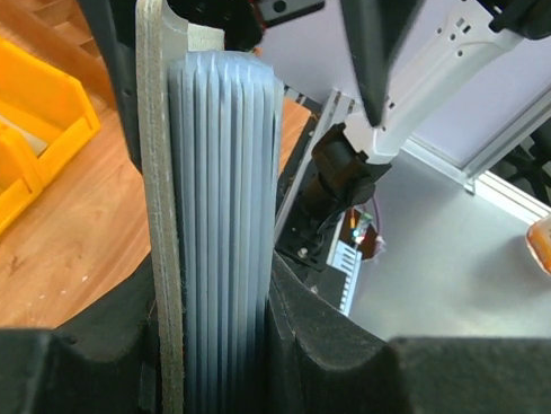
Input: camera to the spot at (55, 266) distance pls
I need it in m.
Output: About 0.491 m.
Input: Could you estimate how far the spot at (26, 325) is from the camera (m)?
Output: About 0.459 m.
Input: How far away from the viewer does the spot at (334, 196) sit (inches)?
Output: About 25.2 in.
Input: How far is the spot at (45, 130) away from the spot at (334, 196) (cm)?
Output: About 37.5 cm.
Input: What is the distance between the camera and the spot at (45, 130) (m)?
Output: About 0.577 m.
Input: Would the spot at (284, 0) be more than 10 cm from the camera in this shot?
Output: Yep.
